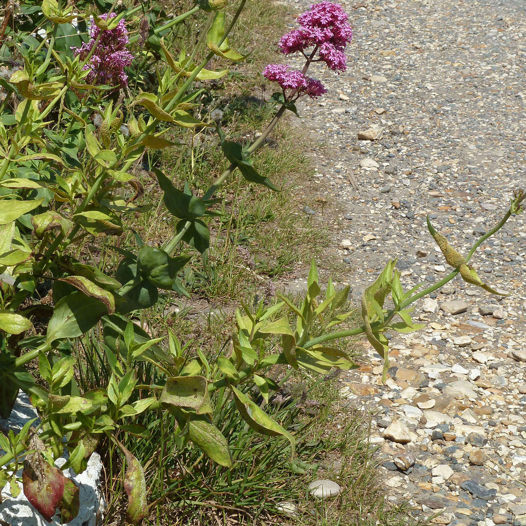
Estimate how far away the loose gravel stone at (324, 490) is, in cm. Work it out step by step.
Opposite edges: (309, 490), (340, 487)
Actual size ≈ 11.0 cm
Size in pixels = √((340 − 309)² + (490 − 487)²) = 31 px
Focal length ≈ 710 px
Depth = focal length × actual size / size in pixels = 710 × 11.0 / 31 = 251.9 cm
